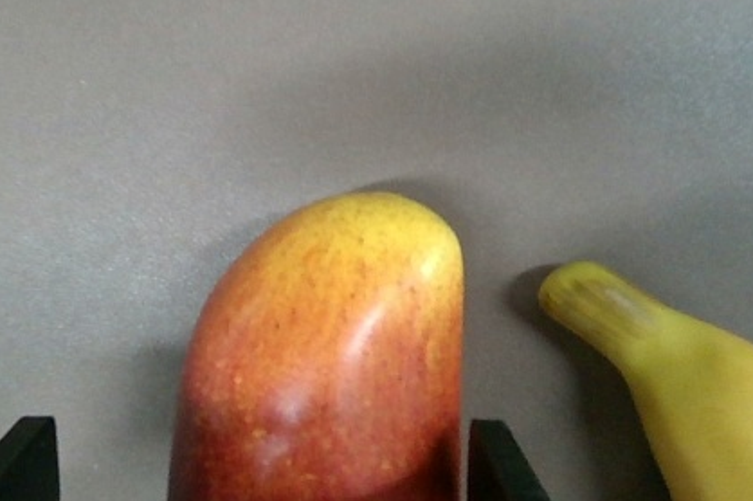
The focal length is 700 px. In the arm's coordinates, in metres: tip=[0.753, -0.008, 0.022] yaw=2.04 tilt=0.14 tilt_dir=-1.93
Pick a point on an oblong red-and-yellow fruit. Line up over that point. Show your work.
Oblong red-and-yellow fruit: at (319, 422)
Going straight down, the gripper lands at: (262, 457)
Error right in the image ≈ 0.016 m
Error up in the image ≈ 0.018 m
Image right, in the arm's axes = (cos(yaw), sin(yaw)) = (cos(2.04), sin(2.04)) = (-0.452, 0.892)
Image up, in the arm's axes = (-sin(yaw), cos(yaw)) = (-0.892, -0.452)
Move = error right · image right + error up · image up = 0.016 · (-0.452, 0.892) + 0.018 · (-0.892, -0.452) = (-0.023, 0.006) m
New position = tip + move = (0.753, -0.008) + (-0.023, 0.006) = (0.730, -0.002) m
Length of the move = √((-0.023)² + 0.006²) = 0.024 m
Lined up to begin with (within 0.02 m)? 0.024 ≥ 0.02, so no
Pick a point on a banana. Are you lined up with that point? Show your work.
Banana: at (725, 429)
Going straight down, the gripper lands at: (262, 457)
Error right in the image ≈ 0.102 m
Error up in the image ≈ 0.009 m
Image right, in the arm's axes = (cos(yaw), sin(yaw)) = (cos(2.04), sin(2.04)) = (-0.452, 0.892)
Image up, in the arm's axes = (-sin(yaw), cos(yaw)) = (-0.892, -0.452)
Move = error right · image right + error up · image up = 0.102 · (-0.452, 0.892) + 0.009 · (-0.892, -0.452) = (-0.054, 0.087) m
New position = tip + move = (0.753, -0.008) + (-0.054, 0.087) = (0.699, 0.079) m
Length of the move = √((-0.054)² + 0.087²) = 0.102 m
Lined up (within 0.02 m)? 0.102 ≥ 0.02, so no
